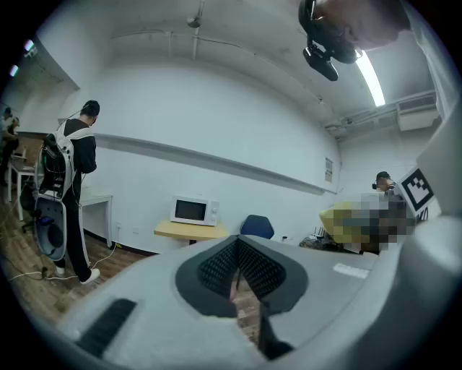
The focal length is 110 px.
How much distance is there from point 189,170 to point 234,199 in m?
0.751

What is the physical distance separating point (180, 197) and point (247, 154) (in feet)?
3.400

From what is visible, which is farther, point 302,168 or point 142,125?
point 302,168

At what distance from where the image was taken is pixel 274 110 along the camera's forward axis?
1.698 meters

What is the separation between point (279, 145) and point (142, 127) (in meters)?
2.023

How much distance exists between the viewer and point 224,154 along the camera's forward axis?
139.4cm

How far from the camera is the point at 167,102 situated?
3.765 ft

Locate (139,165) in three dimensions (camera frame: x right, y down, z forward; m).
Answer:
(-1.233, -0.234, 1.186)

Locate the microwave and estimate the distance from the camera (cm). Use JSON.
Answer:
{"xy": [195, 210], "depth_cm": 99.7}

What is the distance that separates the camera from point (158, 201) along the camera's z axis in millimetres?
1260

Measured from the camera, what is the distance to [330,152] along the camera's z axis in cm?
233.5

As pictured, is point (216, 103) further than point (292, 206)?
No

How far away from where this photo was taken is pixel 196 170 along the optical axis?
1.413m

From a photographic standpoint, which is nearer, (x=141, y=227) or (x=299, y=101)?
(x=141, y=227)

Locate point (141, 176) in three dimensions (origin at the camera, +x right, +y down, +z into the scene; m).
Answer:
(-1.204, -0.089, 1.194)

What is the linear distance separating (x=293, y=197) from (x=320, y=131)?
1.963 m

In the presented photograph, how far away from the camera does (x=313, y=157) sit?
2034mm

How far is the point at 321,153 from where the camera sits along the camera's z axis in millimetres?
2162
